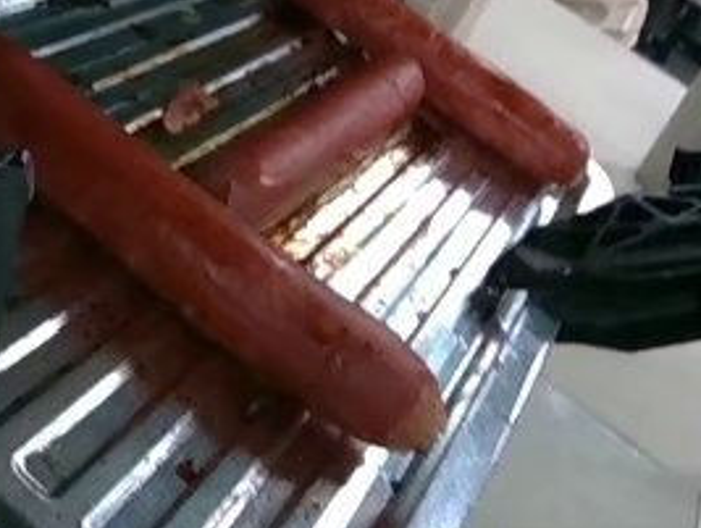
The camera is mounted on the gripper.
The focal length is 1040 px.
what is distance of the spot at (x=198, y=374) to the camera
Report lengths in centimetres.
18.3
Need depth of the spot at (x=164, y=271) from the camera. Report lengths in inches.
7.2
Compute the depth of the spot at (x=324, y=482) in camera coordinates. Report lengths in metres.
0.180
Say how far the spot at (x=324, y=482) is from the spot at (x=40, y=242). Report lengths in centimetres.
6.5
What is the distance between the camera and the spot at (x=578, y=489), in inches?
14.8
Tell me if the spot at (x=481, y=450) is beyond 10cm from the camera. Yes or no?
Yes
